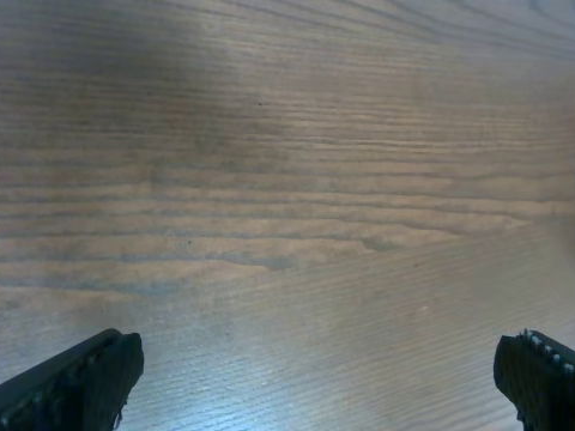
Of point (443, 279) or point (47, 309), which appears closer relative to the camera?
point (47, 309)

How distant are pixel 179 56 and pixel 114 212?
11.5cm

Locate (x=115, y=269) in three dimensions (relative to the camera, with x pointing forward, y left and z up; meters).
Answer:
(0.240, 0.101, -0.032)

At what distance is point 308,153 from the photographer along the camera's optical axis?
29.8 centimetres

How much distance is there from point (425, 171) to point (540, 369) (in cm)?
27.9

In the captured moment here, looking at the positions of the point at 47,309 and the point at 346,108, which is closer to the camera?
the point at 47,309

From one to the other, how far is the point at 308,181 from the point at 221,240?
79 mm

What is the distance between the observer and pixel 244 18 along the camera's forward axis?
29.6cm

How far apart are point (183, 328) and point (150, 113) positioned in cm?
14.0

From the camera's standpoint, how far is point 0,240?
0.733 feet

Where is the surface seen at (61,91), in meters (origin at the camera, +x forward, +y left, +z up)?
(0.245, 0.135, 0.074)

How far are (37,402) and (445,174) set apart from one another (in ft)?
1.118

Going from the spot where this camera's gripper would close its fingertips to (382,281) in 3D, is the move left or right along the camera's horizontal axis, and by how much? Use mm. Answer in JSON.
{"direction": "right", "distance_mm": 68}

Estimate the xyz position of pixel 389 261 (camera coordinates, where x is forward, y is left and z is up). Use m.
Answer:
(0.311, -0.084, -0.038)

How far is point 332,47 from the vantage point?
12.65 inches

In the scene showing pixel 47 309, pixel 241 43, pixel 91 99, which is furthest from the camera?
pixel 241 43

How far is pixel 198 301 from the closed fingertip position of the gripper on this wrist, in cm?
17.3

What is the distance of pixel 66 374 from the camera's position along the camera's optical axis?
7.7 cm

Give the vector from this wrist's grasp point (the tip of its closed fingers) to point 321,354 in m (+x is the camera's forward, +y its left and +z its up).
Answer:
(0.183, -0.017, -0.067)

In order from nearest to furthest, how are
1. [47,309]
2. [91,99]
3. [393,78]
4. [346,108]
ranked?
[47,309]
[91,99]
[346,108]
[393,78]

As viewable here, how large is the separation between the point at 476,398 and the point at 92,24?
0.406 meters

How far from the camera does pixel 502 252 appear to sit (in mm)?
358

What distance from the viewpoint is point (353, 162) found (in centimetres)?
31.2

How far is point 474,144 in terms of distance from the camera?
36.6cm

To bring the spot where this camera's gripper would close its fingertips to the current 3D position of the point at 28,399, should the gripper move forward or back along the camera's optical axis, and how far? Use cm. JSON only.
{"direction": "back", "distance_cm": 2.7}

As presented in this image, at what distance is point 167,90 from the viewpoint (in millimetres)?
267
